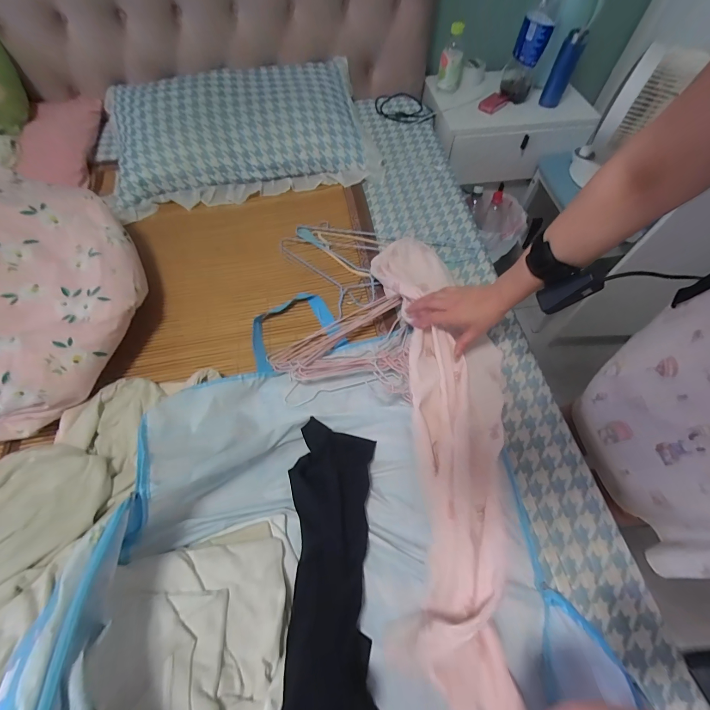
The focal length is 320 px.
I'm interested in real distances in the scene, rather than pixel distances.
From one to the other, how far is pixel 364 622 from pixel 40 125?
150.1 cm

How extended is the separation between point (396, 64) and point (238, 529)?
1.483 meters

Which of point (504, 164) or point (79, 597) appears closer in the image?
point (79, 597)

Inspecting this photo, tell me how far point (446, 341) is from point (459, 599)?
15.42 inches

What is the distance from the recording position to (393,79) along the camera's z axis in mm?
1184

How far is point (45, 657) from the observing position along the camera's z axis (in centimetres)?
26.4

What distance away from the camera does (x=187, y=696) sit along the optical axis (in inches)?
13.08

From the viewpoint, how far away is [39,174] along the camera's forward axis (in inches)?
37.59

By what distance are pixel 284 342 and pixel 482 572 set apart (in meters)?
0.524

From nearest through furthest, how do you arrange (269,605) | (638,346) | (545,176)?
(269,605)
(638,346)
(545,176)

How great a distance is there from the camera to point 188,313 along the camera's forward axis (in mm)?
748

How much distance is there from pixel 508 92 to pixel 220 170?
0.986 meters

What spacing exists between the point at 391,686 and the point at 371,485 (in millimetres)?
245

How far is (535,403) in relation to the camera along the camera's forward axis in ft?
1.950

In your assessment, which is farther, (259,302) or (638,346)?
(259,302)

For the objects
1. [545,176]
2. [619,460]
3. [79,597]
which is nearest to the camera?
[79,597]

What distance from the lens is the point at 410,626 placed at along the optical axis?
1.410 feet

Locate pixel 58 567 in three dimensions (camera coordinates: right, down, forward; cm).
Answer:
(-39.7, 28.5, 43.3)

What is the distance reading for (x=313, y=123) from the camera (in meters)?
0.903

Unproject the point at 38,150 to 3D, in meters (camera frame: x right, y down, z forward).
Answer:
(-0.930, -0.600, 0.951)

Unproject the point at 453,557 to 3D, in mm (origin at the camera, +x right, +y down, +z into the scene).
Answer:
(138, 285, 456)

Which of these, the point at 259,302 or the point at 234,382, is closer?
the point at 234,382

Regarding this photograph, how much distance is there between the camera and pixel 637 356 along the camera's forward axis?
492mm
